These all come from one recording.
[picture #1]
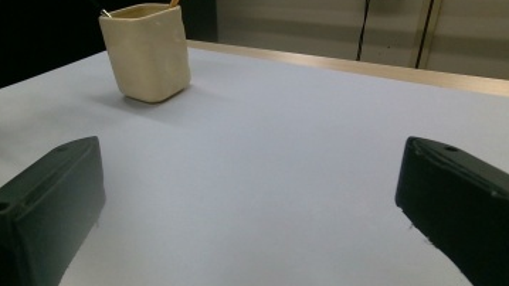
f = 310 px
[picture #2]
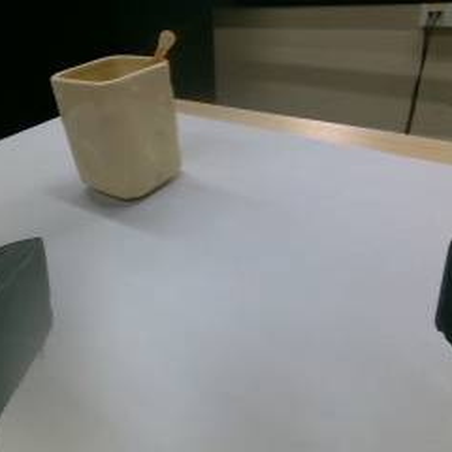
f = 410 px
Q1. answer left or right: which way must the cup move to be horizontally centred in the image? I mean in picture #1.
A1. right

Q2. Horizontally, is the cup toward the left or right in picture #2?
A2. left

